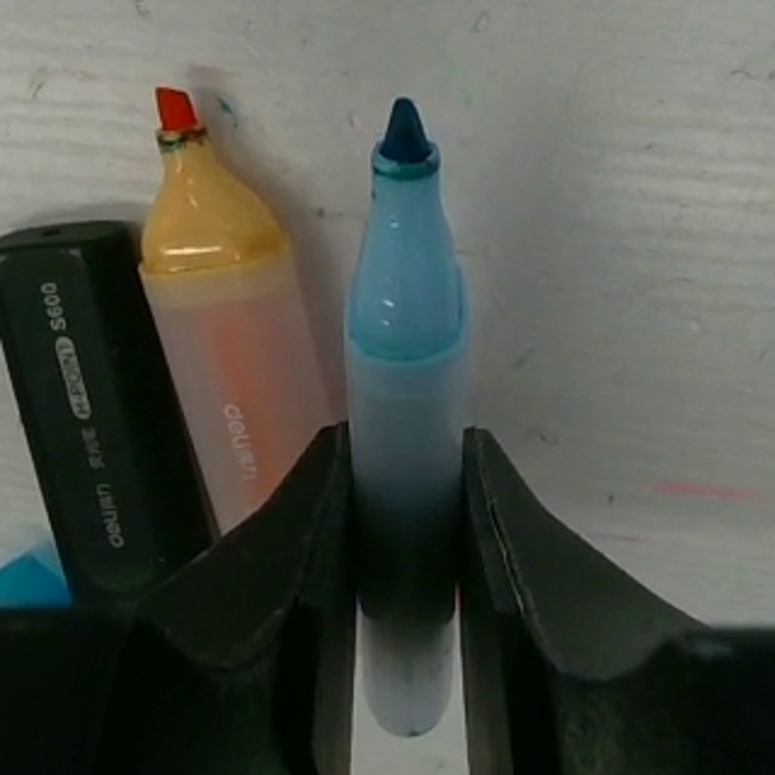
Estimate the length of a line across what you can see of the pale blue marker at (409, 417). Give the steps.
True span ≈ 1.3 cm
Edges: (349, 417), (463, 417)
Span in pixels = 463 − 349 = 114 px
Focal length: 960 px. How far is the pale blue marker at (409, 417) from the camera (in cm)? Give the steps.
Depth = focal length × true span ÷ span in pixels = 960 × 1.3 ÷ 114 = 10.9 cm
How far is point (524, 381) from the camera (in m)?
0.157
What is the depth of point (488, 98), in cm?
13.9
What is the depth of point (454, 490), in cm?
11.6
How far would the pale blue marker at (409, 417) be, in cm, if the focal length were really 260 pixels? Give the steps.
Depth = focal length × true span ÷ span in pixels = 260 × 1.3 ÷ 114 = 3.0 cm
